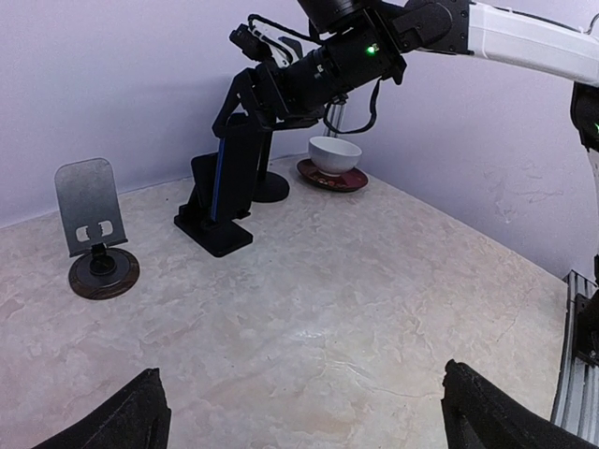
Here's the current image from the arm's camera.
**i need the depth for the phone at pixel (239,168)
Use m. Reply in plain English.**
The depth of the phone at pixel (239,168) is 0.402 meters.

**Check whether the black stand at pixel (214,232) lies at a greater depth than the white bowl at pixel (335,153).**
no

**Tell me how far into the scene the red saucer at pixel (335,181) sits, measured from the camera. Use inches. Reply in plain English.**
From the lens, the red saucer at pixel (335,181) is about 27.2 inches away.

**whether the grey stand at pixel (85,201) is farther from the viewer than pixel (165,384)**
yes

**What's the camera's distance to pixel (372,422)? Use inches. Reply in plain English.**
The camera sees pixel (372,422) at a depth of 10.3 inches.

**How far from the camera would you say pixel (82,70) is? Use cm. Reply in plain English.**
Pixel (82,70) has a depth from the camera of 39.6 centimeters.

